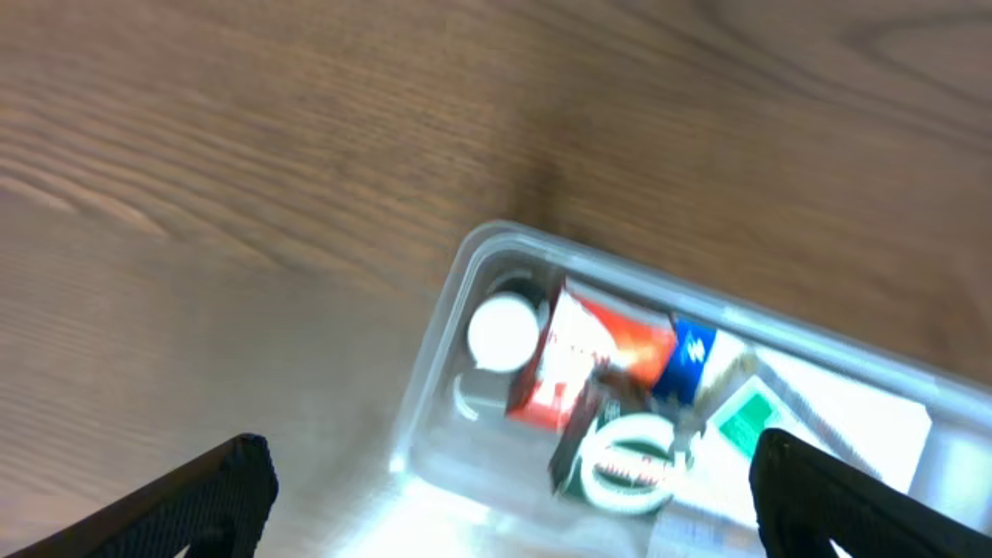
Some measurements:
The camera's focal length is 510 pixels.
The lateral move that lines the hand up with the container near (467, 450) is 0.8 in left.
Projected onto the approach axis, the distance from the fingertips to the container comes to 6.9 in.
